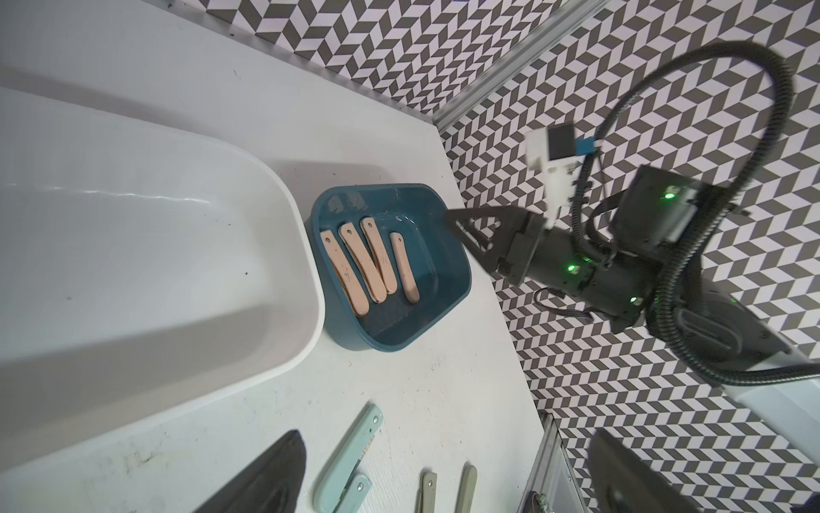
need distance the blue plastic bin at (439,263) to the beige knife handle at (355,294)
0.172 m.
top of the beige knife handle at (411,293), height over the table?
0.015 m.
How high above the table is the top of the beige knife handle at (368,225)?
0.016 m.
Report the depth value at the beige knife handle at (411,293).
0.418 m.
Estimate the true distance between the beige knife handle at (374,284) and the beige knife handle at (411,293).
0.065 m.
